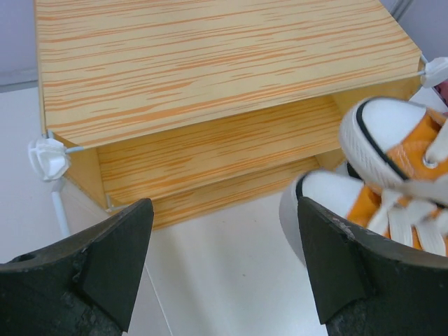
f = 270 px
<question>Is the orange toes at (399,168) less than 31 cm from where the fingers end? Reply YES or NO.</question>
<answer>YES</answer>
